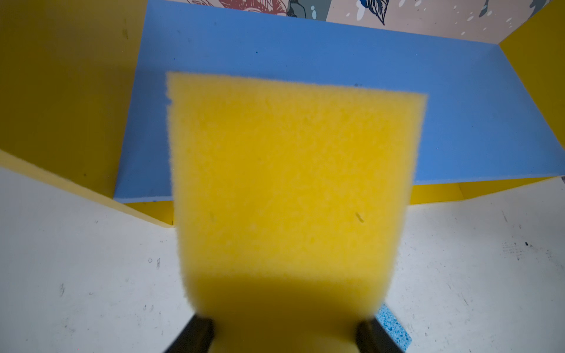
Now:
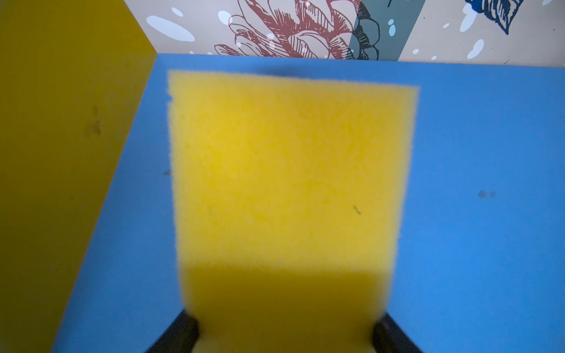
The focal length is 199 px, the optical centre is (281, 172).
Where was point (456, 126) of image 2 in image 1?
[344, 54]
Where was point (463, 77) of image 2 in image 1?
[348, 31]
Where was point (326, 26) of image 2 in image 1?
[266, 5]
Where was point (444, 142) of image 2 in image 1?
[338, 61]
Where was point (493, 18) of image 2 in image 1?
[374, 12]
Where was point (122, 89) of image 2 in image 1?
[134, 14]
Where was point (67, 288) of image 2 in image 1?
[121, 131]
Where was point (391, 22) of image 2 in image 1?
[313, 8]
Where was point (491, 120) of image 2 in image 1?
[361, 52]
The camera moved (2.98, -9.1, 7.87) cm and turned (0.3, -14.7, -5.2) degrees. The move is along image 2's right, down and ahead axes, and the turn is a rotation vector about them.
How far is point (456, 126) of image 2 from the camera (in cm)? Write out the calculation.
In image 1: (344, 54)
Lens distortion: small, but non-square pixels can throw off triangulation
Depth ≈ 12.8 cm
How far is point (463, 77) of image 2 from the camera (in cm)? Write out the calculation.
In image 1: (348, 31)
Lens distortion: small, but non-square pixels can throw off triangulation
Depth ≈ 14.0 cm
